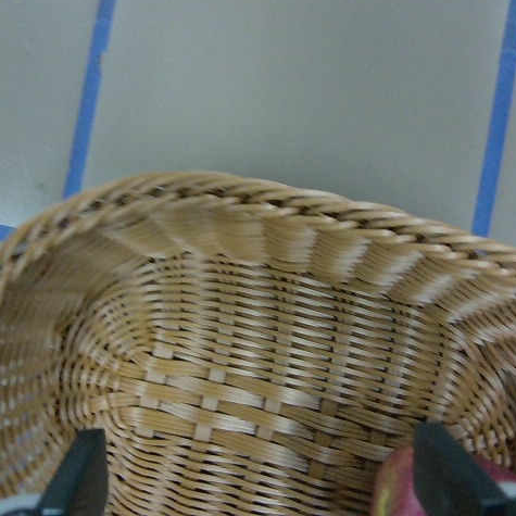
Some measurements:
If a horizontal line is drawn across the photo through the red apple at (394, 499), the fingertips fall above it.
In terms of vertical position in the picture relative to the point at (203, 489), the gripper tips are further up.
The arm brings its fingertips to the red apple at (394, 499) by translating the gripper 0.068 meters right, 0.061 meters down and 0.063 meters forward.
